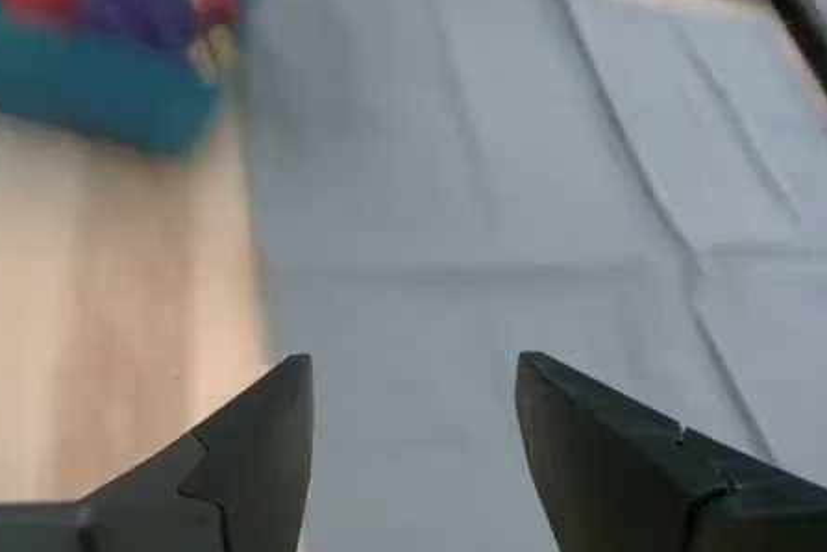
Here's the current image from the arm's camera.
In this image, the depth of the tupperware located at (8, 28) is roughly 240 millimeters.
To reach the tupperware located at (8, 28), the hand has to go left.
In the wrist camera image, the vertical offset of the tupperware located at (8, 28) from the gripper's pointing line is 63 millimeters up.
